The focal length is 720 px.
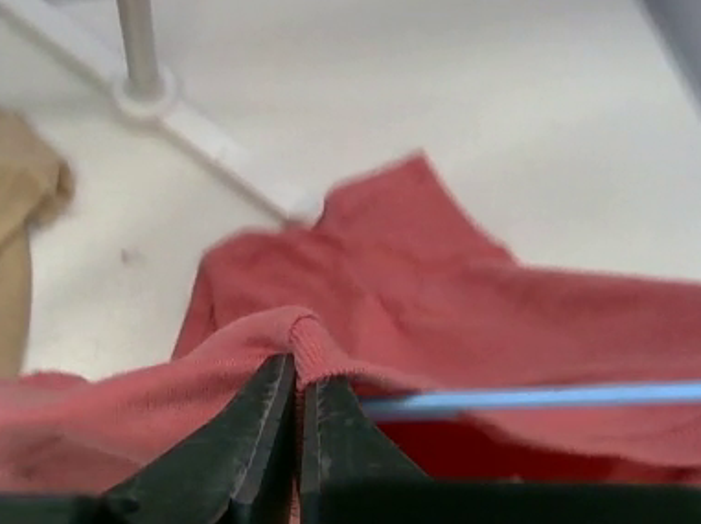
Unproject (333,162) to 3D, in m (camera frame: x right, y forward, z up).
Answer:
(-0.016, 0.669, 0.091)

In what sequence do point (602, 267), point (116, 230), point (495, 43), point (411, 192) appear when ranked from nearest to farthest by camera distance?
point (116, 230) < point (411, 192) < point (602, 267) < point (495, 43)

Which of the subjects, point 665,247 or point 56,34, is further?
point 665,247

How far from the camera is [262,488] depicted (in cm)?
7.9

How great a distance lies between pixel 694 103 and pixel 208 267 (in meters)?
0.56

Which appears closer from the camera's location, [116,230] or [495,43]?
[116,230]

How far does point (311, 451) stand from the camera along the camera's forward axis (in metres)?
0.09

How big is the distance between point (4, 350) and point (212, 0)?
15.01 inches

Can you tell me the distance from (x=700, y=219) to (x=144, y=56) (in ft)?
1.85

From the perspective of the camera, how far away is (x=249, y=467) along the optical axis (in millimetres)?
86

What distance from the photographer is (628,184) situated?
742 millimetres

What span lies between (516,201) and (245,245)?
0.887 ft

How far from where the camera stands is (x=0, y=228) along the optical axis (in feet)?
1.80

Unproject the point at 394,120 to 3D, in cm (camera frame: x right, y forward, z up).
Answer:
(4.2, 70.0, 13.6)

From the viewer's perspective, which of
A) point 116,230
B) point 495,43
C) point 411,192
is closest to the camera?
point 116,230

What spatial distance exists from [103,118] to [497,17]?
42.1 centimetres

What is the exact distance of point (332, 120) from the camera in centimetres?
68.4

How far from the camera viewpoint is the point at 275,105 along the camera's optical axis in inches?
26.56

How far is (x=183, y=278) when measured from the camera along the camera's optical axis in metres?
0.60

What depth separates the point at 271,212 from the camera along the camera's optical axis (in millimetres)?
636

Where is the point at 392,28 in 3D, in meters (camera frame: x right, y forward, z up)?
(0.042, 0.737, 0.236)

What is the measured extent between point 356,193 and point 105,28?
0.913 ft
